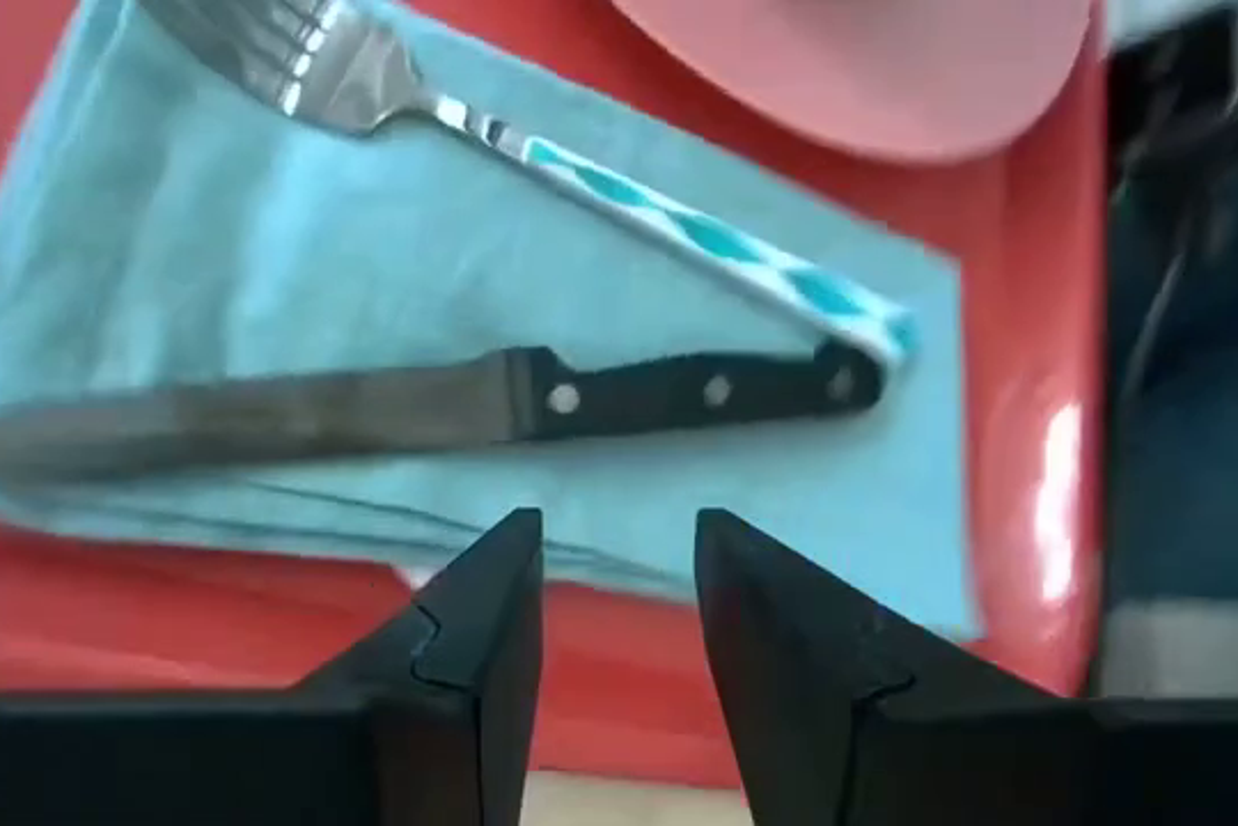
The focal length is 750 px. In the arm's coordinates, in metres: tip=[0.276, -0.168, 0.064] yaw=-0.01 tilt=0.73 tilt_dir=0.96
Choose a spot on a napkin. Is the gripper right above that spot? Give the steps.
Napkin: at (214, 242)
Spot straight below the gripper: (490, 563)
Gap right in the picture ≈ -0.061 m
Gap up in the picture ≈ 0.061 m
Picture right, in the arm's axes = (cos(yaw), sin(yaw)) = (cos(-0.01), sin(-0.01)) = (1.000, -0.010)
Picture up, in the arm's axes = (-sin(yaw), cos(yaw)) = (0.010, 1.000)
Move = gap right * picture right + gap up * picture up = -0.061 * (1.000, -0.010) + 0.061 * (0.010, 1.000) = (-0.060, 0.062) m
Target = tip + move = (0.276, -0.168) + (-0.060, 0.062) = (0.216, -0.106) m
Length of the move = sqrt((-0.060)^2 + 0.062^2) = 0.086 m
Lined up (within 0.02 m)? 0.086 >= 0.02, so no
